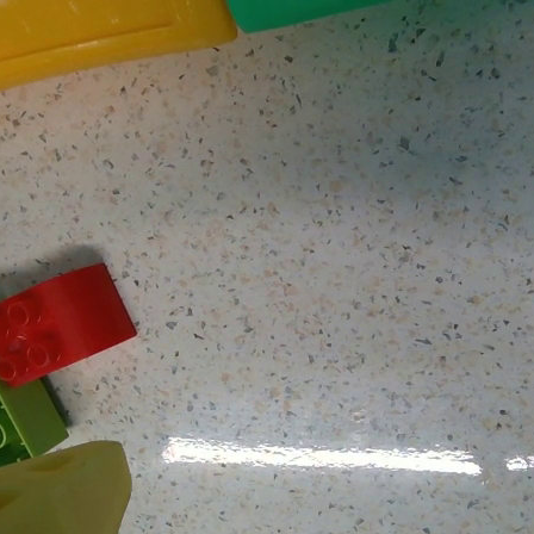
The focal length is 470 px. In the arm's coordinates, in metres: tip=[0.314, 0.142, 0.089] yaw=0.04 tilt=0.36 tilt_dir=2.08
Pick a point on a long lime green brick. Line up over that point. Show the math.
Long lime green brick: at (1, 423)
Spot straight below the gripper: (375, 355)
Error right in the picture ≈ -0.142 m
Error up in the picture ≈ -0.027 m
Picture right, in the arm's axes = (cos(yaw), sin(yaw)) = (cos(0.04), sin(0.04)) = (0.999, 0.040)
Picture up, in the arm's axes = (-sin(yaw), cos(yaw)) = (-0.040, 0.999)
Move = error right × picture right + error up × picture up = -0.142 × (0.999, 0.040) + (-0.027) × (-0.040, 0.999) = (-0.141, -0.033) m
Goal = tip + move = (0.314, 0.142) + (-0.141, -0.033) = (0.173, 0.109) m
Length of the move = √((-0.141)² + (-0.033)²) = 0.145 m
Lined up already (within 0.02 m)? 0.145 ≥ 0.02, so no
